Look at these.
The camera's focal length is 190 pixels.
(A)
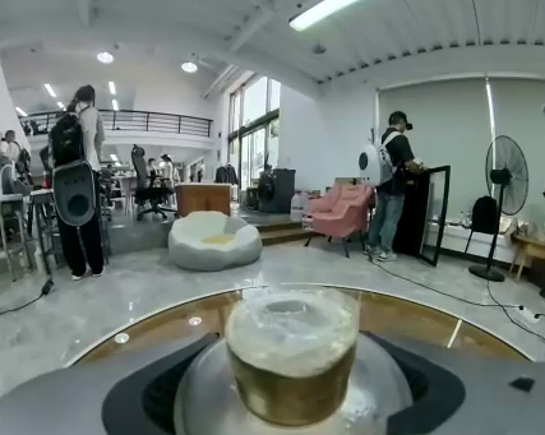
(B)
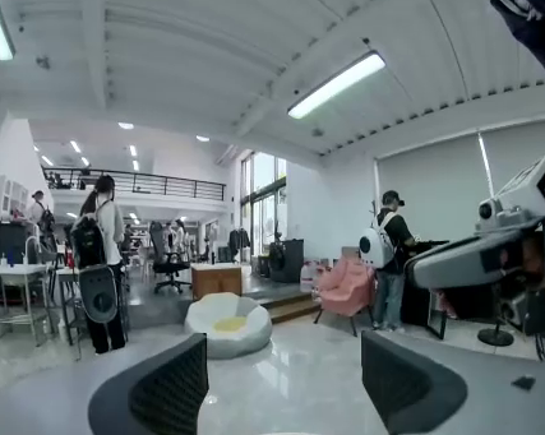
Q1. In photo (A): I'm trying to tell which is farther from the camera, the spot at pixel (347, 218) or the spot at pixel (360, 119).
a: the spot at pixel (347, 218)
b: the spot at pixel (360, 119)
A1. b

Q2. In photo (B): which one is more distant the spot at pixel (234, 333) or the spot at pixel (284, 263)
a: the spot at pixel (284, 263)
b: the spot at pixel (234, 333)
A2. a

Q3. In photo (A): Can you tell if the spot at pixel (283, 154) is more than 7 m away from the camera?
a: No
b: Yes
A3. a

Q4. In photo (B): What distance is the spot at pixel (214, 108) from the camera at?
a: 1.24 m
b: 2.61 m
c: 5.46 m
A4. b

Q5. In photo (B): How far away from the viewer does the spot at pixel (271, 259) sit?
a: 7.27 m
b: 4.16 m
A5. b

